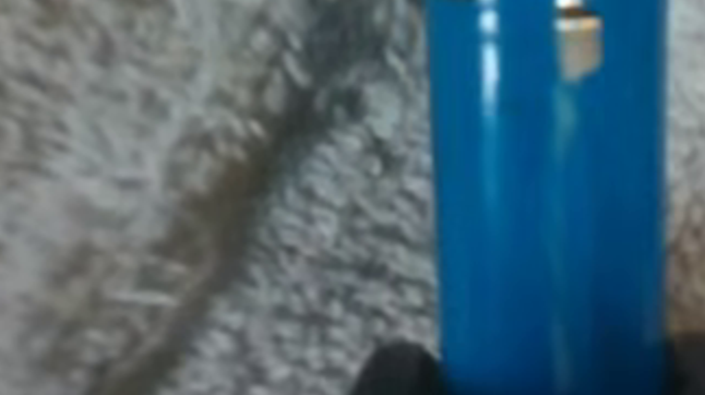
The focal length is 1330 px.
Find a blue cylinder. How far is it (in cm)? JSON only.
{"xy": [544, 20], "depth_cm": 8.2}
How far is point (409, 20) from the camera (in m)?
0.12
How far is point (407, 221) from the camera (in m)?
0.13
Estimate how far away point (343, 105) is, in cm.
12.3
